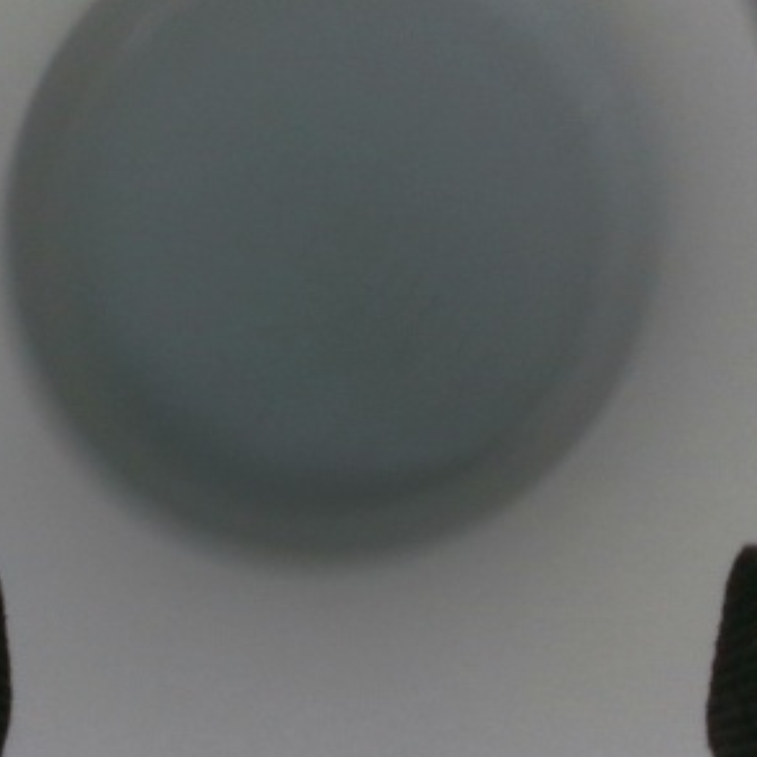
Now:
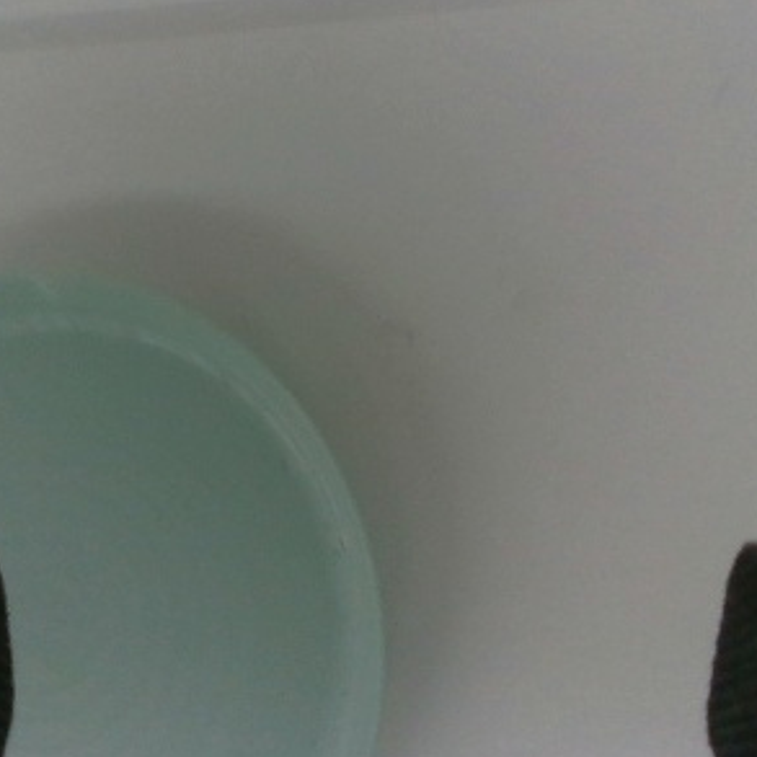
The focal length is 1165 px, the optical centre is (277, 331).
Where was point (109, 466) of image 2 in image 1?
out of view
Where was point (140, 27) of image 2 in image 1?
out of view
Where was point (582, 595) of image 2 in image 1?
out of view
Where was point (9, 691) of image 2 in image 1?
on the gripper
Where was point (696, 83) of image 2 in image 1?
out of view
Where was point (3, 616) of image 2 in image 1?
on the gripper
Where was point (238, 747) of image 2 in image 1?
out of view
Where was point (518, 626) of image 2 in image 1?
out of view
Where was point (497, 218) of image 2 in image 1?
out of view
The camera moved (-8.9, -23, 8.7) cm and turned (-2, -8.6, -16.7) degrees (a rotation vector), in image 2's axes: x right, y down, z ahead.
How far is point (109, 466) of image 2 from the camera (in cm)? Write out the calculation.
Match in image 1: out of view, so can't triangulate
Estimated depth ≈ 32.2 cm
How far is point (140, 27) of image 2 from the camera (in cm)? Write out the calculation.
Match in image 1: out of view, so can't triangulate
Estimated depth ≈ 34.2 cm
